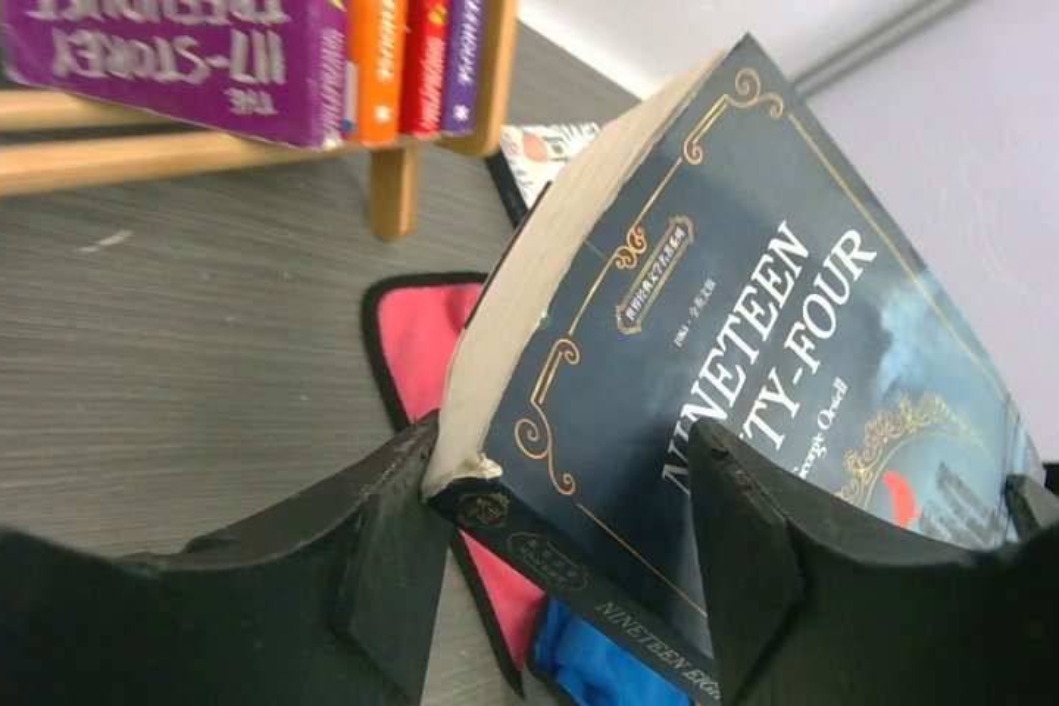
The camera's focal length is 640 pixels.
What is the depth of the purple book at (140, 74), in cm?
26.0
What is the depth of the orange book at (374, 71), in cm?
28.4
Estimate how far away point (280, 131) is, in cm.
24.9
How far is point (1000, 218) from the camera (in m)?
0.654
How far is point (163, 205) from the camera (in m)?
0.316
